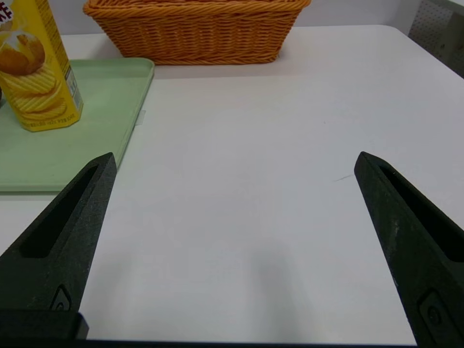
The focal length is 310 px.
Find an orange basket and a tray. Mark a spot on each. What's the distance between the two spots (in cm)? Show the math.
Orange basket: at (195, 29), depth ≈ 40.6 cm
Tray: at (16, 159), depth ≈ 30.7 cm
Gap across the image ≈ 24.5 cm
Depth gap = 40.6 − 30.7 = 9.9 cm
Distance = √(gap across the image² + depth gap²) = √(24.5² + 9.9²) = 26.4 cm
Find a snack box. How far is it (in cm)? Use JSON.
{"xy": [23, 63], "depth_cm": 29.0}
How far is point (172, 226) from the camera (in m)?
0.24
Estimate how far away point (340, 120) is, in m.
0.33
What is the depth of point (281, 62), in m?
0.45
